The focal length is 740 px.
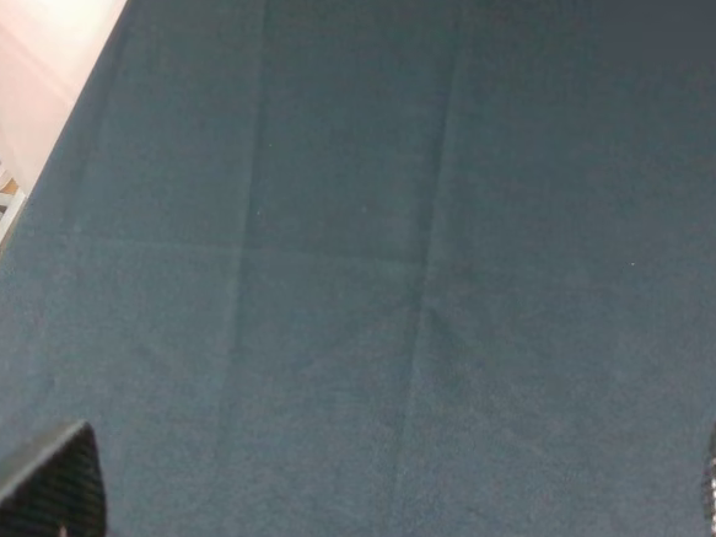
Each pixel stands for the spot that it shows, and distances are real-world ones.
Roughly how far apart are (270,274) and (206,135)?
0.342 ft

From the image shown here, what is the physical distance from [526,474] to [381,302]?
11.0cm

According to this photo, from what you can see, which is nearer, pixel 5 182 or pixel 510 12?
pixel 510 12

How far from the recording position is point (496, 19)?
496 mm

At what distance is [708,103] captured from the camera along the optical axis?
0.456 metres

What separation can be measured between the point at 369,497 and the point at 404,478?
1.8 cm

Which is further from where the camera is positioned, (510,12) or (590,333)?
(510,12)

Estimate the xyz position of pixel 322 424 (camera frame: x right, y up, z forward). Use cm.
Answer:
(-1.7, -7.4, 35.4)

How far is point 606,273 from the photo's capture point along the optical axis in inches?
15.59

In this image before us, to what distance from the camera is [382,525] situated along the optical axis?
1.085 feet

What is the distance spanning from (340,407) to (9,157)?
0.749 meters

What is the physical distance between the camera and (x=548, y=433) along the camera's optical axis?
0.351m

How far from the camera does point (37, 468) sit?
0.315 ft

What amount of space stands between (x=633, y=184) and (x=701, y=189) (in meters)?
0.038

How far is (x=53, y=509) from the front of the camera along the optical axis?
0.099 metres

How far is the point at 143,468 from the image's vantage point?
34.5 cm

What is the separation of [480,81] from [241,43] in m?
0.155

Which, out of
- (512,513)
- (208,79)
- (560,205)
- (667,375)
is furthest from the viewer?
(208,79)

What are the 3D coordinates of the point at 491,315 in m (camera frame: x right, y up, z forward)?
(0.069, -0.024, 0.384)

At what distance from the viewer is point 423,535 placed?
0.329 m

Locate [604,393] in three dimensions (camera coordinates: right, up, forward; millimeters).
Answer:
(119, -61, 362)

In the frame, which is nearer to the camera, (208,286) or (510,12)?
(208,286)

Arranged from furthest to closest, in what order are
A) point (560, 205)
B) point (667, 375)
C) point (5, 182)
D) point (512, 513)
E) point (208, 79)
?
point (5, 182), point (208, 79), point (560, 205), point (667, 375), point (512, 513)
